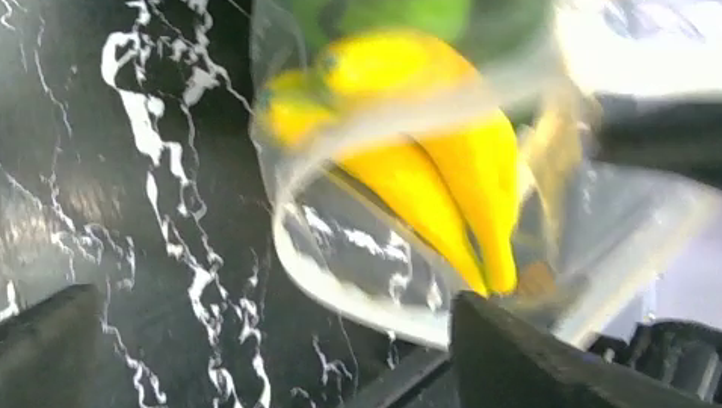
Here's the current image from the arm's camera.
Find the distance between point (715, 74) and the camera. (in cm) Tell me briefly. From where the picture was taken, point (715, 74) is about 14.4 centimeters away.
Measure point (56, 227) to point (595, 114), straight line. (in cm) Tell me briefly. The Euclidean distance from point (56, 227) to point (595, 114) measures 18.2 centimeters.
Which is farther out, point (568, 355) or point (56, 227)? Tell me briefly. Between point (568, 355) and point (56, 227), the more distant from the lens is point (56, 227).
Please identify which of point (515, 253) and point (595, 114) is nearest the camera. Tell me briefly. The nearer to the camera, of point (515, 253) and point (595, 114), is point (595, 114).
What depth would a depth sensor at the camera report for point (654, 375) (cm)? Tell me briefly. The estimated depth of point (654, 375) from the camera is 44.8 centimeters.
